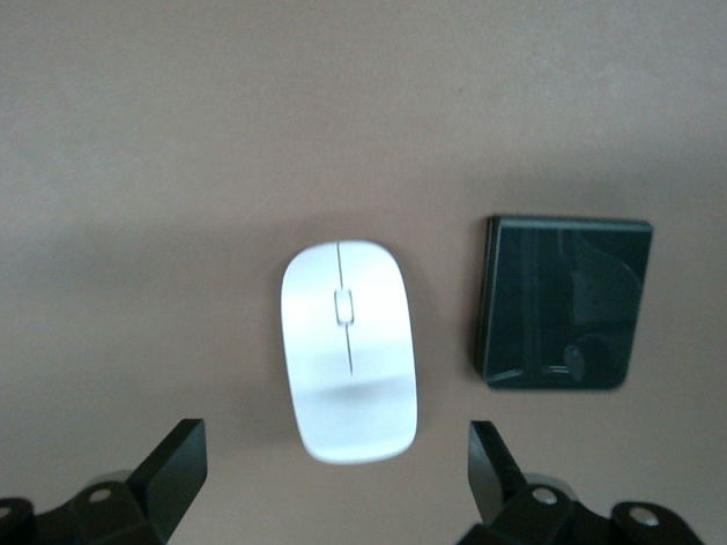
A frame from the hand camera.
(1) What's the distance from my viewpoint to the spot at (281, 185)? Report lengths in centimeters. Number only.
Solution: 20.3
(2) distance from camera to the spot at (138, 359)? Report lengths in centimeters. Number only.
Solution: 21.9
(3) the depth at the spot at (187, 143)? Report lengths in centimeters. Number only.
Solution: 19.8
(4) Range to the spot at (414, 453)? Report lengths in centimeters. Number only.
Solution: 23.6
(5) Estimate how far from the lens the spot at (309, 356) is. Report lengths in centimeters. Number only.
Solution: 20.1
